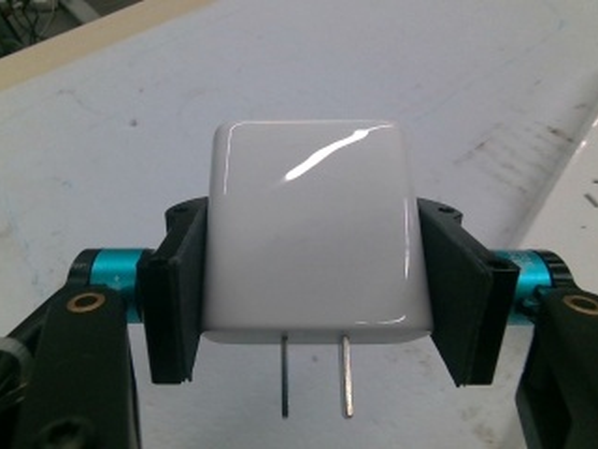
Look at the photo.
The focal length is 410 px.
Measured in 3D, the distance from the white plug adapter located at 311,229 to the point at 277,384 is 11 centimetres.
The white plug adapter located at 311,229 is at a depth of 9 centimetres.
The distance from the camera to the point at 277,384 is 18 centimetres.
